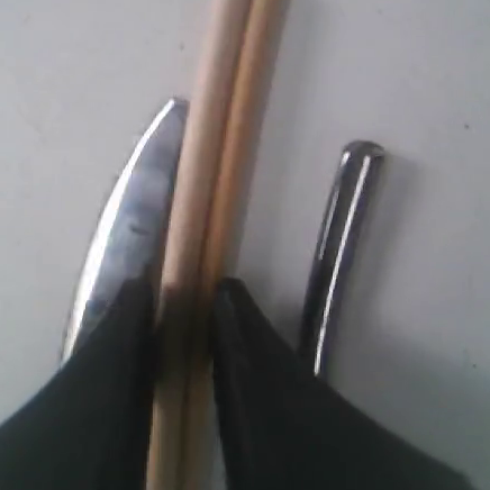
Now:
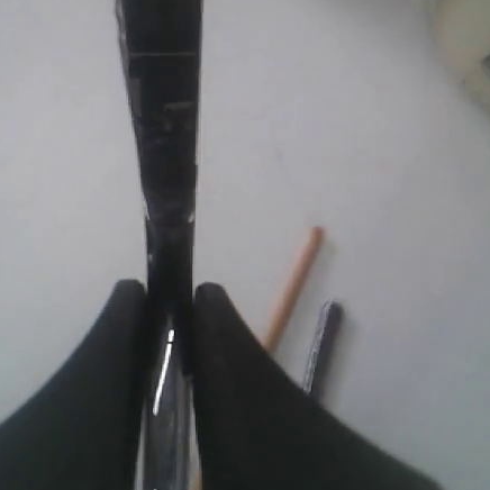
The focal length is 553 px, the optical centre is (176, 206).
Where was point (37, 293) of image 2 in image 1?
out of view
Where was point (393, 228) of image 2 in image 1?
out of view
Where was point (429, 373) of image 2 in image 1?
[469, 153]
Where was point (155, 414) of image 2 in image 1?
moved
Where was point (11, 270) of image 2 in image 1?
out of view
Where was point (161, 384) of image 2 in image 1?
moved
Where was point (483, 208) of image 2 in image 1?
out of view
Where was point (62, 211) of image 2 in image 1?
out of view
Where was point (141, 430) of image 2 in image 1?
on the gripper
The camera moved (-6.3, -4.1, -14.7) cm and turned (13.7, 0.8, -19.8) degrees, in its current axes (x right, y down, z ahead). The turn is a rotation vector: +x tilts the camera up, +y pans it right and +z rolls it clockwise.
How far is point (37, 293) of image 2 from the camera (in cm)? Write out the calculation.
In image 1: out of view, so can't triangulate
Depth ≈ 29.4 cm
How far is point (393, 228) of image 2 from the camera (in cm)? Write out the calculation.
In image 1: out of view, so can't triangulate
Depth ≈ 29.1 cm
